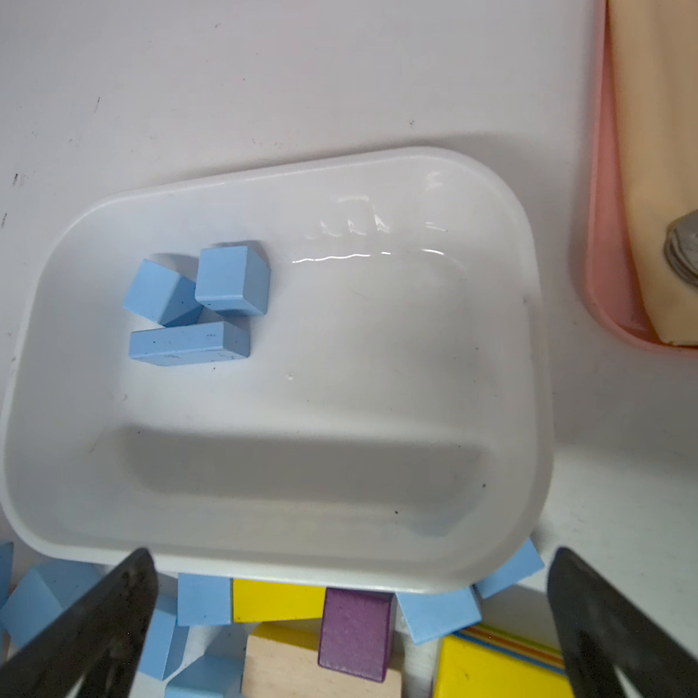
<question>Along the tool's pointing axis, how far past the tip is the white tray located at column 531, row 338, in mm? Digits only.</question>
<answer>67</answer>
<question>What left/right and up/down correction puts the white tray located at column 531, row 338 dead ahead of the jaws, in mm? Digits only. Count right and down as positive.</question>
<answer>(64, -26)</answer>
